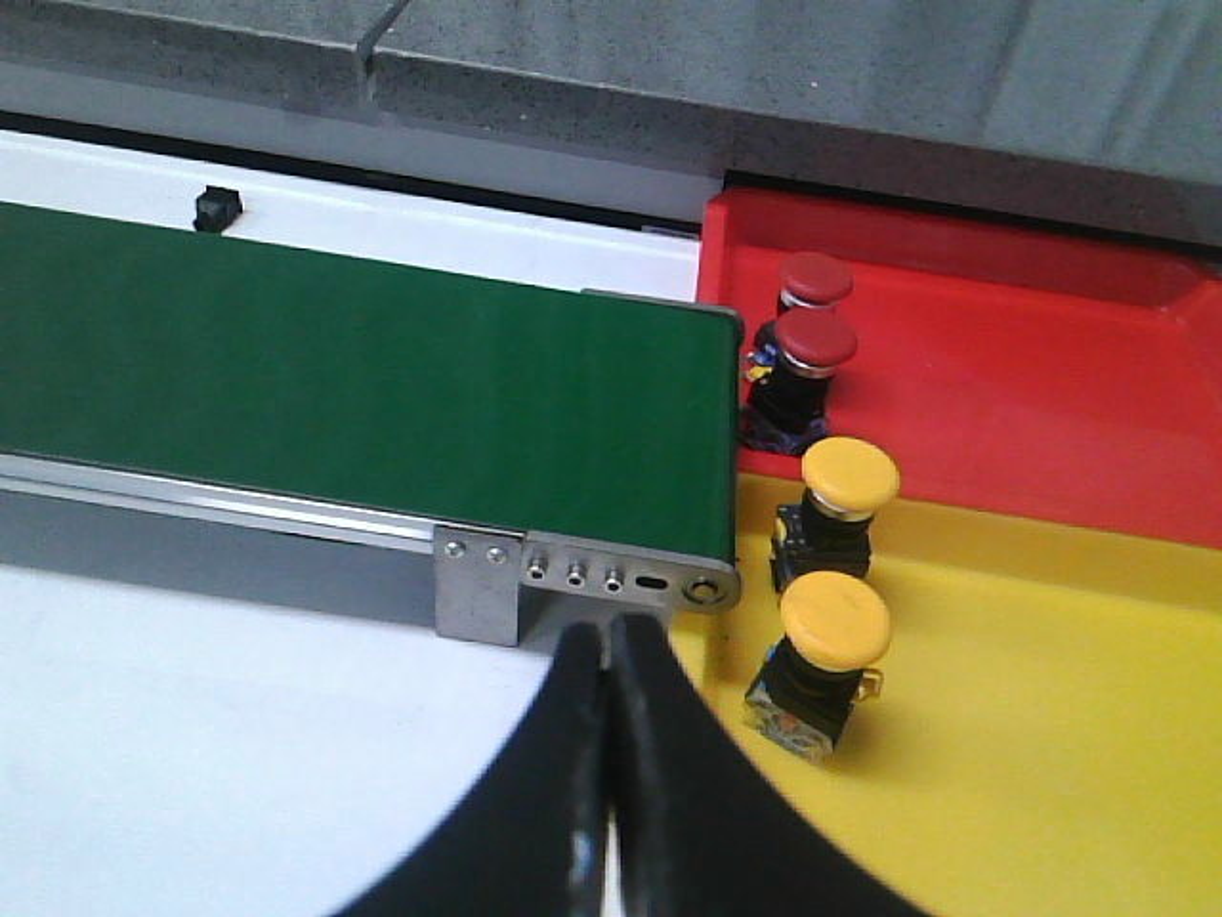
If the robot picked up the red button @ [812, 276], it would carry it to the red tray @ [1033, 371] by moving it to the right in the frame.
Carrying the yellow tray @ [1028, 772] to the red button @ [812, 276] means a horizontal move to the left in the frame.
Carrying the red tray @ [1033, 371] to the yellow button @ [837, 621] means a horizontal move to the left in the frame.
